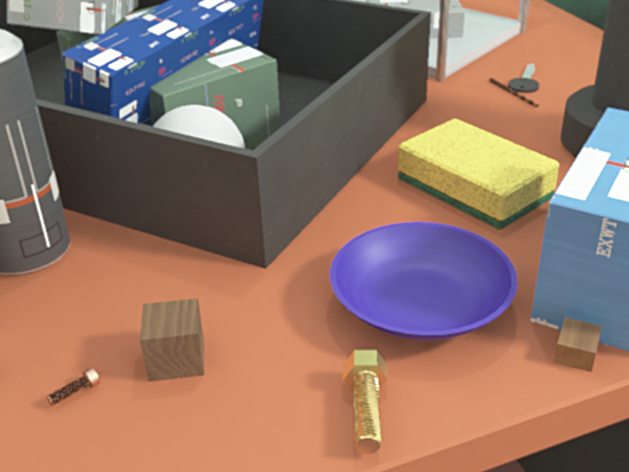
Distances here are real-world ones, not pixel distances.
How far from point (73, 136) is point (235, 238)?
121mm

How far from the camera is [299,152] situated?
481mm

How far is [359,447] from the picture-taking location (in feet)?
1.160

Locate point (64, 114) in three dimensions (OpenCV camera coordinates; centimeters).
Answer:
(-15.1, -7.3, 49.3)

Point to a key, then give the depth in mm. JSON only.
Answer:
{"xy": [525, 81], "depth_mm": 685}

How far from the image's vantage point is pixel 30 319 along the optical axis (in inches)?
17.64

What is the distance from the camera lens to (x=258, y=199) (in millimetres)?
452

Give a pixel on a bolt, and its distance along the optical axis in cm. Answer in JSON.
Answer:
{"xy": [365, 390], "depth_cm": 37.4}

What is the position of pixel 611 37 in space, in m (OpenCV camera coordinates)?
(0.200, -0.134, 0.534)

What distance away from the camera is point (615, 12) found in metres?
0.524

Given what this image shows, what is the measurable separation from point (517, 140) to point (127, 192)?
0.957 feet

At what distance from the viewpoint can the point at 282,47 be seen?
70.1cm

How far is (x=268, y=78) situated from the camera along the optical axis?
57.8 cm

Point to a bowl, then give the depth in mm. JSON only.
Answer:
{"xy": [424, 280], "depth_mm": 458}

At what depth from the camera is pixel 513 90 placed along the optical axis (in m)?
0.671

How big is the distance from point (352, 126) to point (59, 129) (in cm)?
18.6

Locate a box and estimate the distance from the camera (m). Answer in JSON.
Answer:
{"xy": [625, 228], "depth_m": 0.374}

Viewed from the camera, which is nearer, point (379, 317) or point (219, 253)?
point (379, 317)

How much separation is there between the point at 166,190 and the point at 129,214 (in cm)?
4.2
